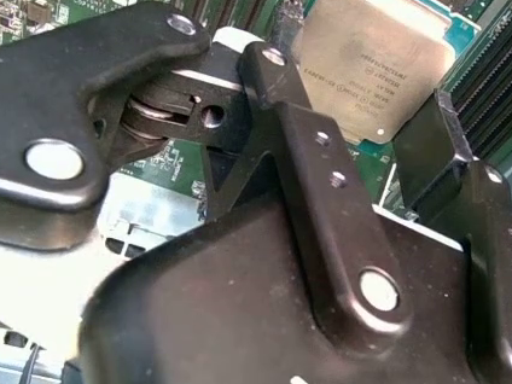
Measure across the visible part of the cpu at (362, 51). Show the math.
True span ≈ 3.9 cm
Edge pixels: (307, 18), (430, 93)
Span in the image = √((430 − 307)² + (93 − 18)²) = 144 px
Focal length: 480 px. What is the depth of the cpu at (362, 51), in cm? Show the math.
Depth = focal length × true span ÷ span in the image = 480 × 3.9 ÷ 144 = 13.0 cm
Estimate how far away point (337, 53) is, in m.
0.124
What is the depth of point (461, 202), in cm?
10.6
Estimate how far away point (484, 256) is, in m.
0.085
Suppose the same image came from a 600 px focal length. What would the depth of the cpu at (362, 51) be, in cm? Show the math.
Depth = focal length × true span ÷ span in the image = 600 × 3.9 ÷ 144 = 16.2 cm
